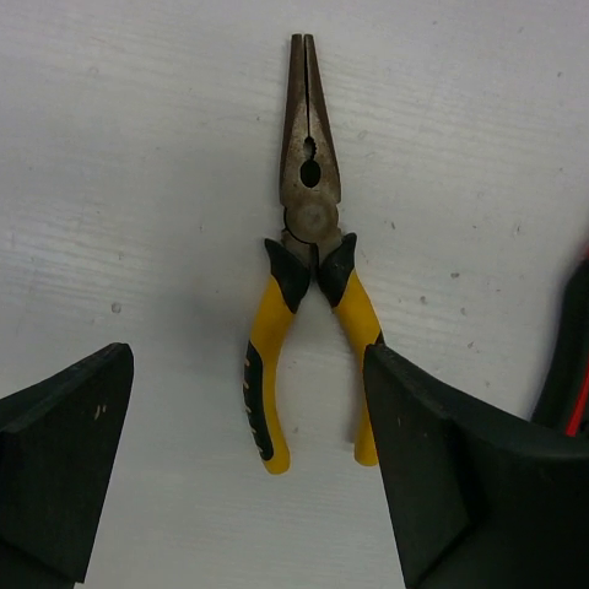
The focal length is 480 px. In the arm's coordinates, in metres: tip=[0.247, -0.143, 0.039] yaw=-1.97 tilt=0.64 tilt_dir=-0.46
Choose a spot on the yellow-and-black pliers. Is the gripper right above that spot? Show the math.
Yellow-and-black pliers: pixel (314, 248)
Spot straight below the gripper: (245, 317)
Error right in the picture ≈ 0.026 m
Error up in the picture ≈ 0.028 m
Picture right, in the arm's axes = (cos(yaw), sin(yaw)) = (cos(-1.97), sin(-1.97)) = (-0.389, -0.921)
Picture up, in the arm's axes = (-sin(yaw), cos(yaw)) = (0.921, -0.389)
Move = error right × picture right + error up × picture up = 0.026 × (-0.389, -0.921) + 0.028 × (0.921, -0.389) = (0.016, -0.035) m
Target = tip + move = (0.247, -0.143) + (0.016, -0.035) = (0.263, -0.178) m
Distance to move = √(0.016² + (-0.035)²) = 0.038 m
Lined up (within 0.02 m)? 0.038 ≥ 0.02, so no
